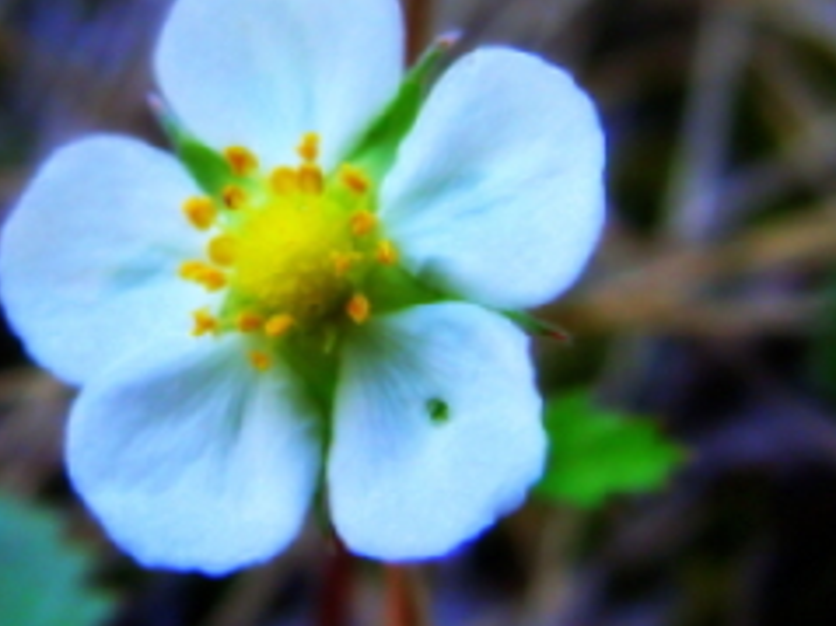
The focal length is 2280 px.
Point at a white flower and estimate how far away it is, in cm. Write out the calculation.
Location: (306, 278)
Endpoints: (152, 564), (473, 54)
Size in pixels = sqrt((473 - 152)^2 + (564 - 54)^2) = 603 px
Physical size: about 1.5 cm
Depth = focal length * physical size / size in pixels = 2280 * 1.5 / 603 = 5.7 cm
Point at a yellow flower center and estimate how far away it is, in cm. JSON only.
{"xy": [288, 250], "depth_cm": 5.8}
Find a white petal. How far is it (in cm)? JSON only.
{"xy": [424, 449], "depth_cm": 5.4}
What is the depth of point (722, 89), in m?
0.095
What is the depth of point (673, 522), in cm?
8.0
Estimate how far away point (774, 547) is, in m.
0.078
